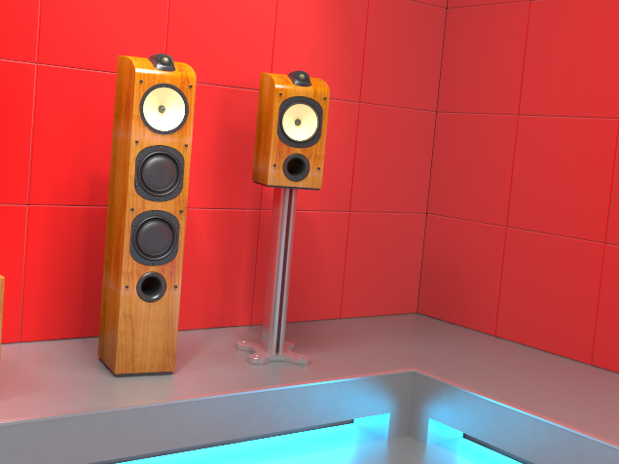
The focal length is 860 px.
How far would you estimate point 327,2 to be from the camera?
3723 mm

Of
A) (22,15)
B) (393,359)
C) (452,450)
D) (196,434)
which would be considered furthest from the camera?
(393,359)

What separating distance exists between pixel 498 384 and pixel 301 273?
108 cm

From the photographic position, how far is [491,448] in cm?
319

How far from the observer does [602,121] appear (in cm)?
350

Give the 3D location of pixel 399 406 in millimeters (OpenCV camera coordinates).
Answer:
(330, 639, 3195)

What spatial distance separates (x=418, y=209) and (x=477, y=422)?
1.47 meters

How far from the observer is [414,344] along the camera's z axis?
11.9 feet

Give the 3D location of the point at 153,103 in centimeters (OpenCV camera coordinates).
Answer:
(-50, -41, 273)

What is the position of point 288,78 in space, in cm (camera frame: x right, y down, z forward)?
(-8, -55, 307)

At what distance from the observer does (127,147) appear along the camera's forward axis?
8.98 ft

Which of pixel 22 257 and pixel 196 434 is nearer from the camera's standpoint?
pixel 196 434

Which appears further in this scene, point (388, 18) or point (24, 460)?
point (388, 18)

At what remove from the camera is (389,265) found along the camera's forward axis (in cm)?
417

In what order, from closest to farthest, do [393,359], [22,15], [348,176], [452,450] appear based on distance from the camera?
[22,15], [452,450], [393,359], [348,176]

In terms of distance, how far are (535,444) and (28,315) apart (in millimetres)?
1801

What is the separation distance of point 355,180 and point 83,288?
4.49 feet

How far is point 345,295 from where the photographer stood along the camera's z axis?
4.02 metres

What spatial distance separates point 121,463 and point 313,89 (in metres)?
1.41

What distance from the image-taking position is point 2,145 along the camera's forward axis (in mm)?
2958

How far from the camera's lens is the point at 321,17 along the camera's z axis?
3715mm

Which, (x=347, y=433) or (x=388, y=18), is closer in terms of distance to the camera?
(x=347, y=433)

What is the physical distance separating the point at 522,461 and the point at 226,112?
5.70ft
